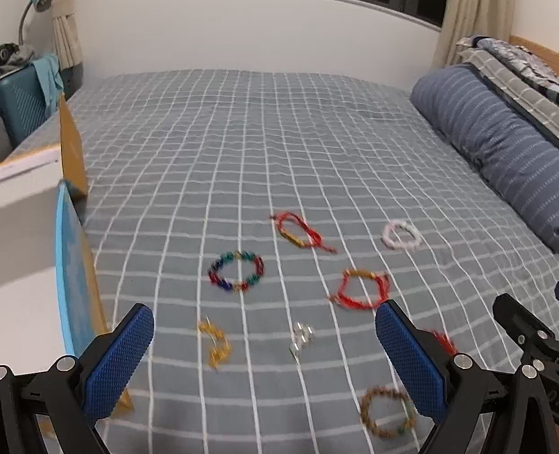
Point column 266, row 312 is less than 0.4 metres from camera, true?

Yes

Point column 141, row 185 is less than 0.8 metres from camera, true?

Yes

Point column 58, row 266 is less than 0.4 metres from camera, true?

Yes

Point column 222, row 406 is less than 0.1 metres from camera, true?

No

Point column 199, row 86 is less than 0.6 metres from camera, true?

No

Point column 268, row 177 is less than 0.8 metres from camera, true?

Yes

